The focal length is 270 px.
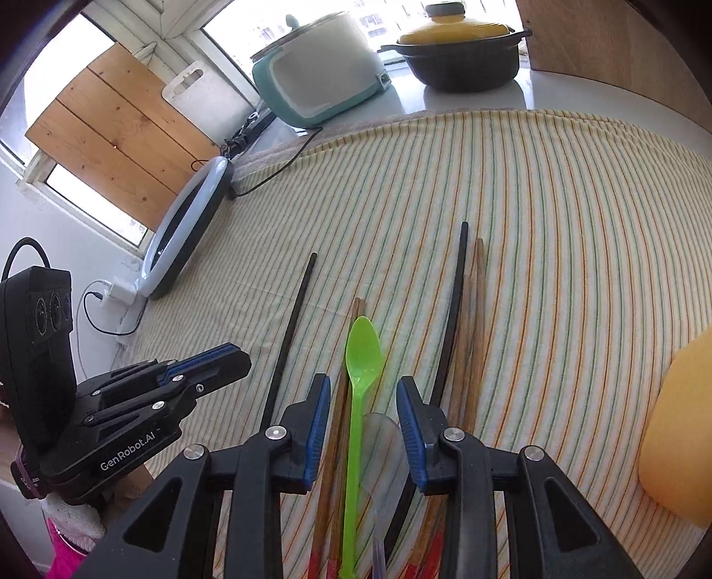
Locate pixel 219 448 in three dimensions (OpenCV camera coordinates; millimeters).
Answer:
(-115, 115, 184)

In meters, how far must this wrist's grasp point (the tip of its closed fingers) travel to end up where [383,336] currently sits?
0.043

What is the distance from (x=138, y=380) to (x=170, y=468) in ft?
0.345

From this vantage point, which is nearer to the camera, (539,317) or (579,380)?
(579,380)

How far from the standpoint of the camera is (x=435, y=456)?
73mm

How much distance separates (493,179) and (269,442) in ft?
0.697

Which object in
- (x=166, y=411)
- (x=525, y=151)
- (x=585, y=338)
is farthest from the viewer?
(x=525, y=151)

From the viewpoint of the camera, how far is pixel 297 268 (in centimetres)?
21.7

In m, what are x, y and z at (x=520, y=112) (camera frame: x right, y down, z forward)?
(0.158, -0.190, 0.180)

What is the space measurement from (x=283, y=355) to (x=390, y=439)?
95mm

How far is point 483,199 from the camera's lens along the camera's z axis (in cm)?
16.9

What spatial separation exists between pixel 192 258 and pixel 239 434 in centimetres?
24.4

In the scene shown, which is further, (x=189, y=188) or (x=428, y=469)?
(x=189, y=188)

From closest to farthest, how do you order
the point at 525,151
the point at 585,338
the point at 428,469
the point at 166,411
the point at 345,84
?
the point at 428,469 → the point at 166,411 → the point at 585,338 → the point at 525,151 → the point at 345,84

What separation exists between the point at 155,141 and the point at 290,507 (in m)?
0.608

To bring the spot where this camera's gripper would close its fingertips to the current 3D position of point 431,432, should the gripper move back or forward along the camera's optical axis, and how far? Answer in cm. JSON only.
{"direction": "back", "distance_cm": 4.8}

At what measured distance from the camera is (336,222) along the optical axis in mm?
219

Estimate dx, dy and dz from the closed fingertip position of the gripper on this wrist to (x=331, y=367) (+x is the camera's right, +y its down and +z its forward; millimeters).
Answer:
(-18, 0, 41)

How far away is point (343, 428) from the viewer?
5.87 inches

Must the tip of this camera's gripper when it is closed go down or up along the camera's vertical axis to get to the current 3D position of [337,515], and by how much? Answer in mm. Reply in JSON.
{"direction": "down", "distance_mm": 84}

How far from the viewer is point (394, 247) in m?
0.185

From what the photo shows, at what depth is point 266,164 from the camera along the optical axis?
13.08 inches

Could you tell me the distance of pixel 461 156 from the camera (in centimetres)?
19.2

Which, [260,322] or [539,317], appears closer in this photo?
[539,317]

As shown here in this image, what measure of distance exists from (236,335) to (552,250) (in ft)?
0.810

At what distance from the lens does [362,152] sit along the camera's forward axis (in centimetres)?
24.6

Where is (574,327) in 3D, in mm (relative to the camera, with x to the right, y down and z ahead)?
(118, 10, 116)
